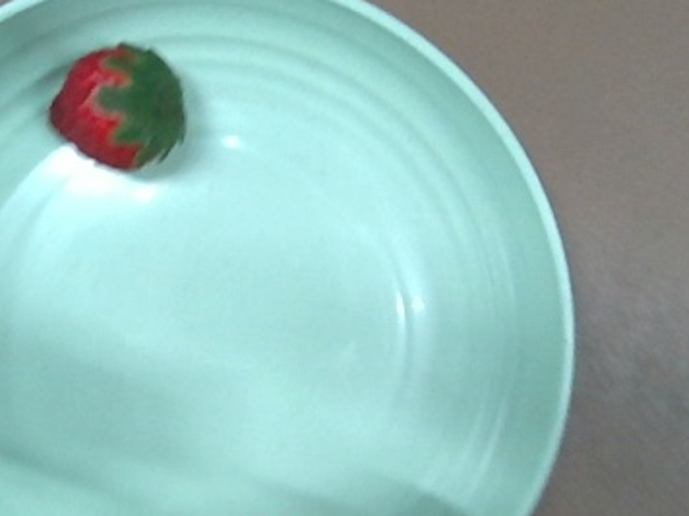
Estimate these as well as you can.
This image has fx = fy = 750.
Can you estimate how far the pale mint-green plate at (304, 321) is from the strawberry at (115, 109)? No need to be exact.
8 centimetres
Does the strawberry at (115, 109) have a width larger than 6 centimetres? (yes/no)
no
